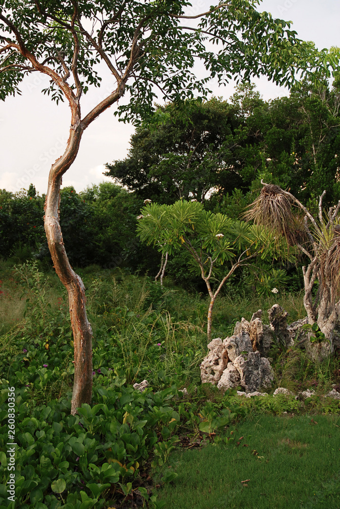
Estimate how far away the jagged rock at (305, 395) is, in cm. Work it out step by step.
Endpoints: (295, 398), (314, 391)
Actual span ≈ 23.0 cm
Apparent span = √((314 - 295)² + (398 - 391)²) = 20 px
Focal length ≈ 360 px
Depth = focal length · actual span / apparent span = 360 · 23.0 / 20 = 414.0 cm
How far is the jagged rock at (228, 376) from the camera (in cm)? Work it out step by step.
Endpoints: (228, 362), (228, 387)
Actual span ≈ 29.0 cm
Apparent span = 387 - 362 = 25 px
Depth = focal length · actual span / apparent span = 360 · 29.0 / 25 = 417.6 cm
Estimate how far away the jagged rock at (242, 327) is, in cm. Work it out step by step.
Endpoints: (233, 334), (249, 322)
Actual span ≈ 27.4 cm
Apparent span = √((249 - 233)² + (334 - 322)²) = 20 px
Depth = focal length · actual span / apparent span = 360 · 27.4 / 20 = 493.2 cm
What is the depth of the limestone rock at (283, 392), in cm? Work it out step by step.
Endpoints: (273, 394), (294, 394)
Actual span ≈ 23.2 cm
Apparent span = 294 - 273 = 21 px
Depth = focal length · actual span / apparent span = 360 · 23.2 / 21 = 397.7 cm
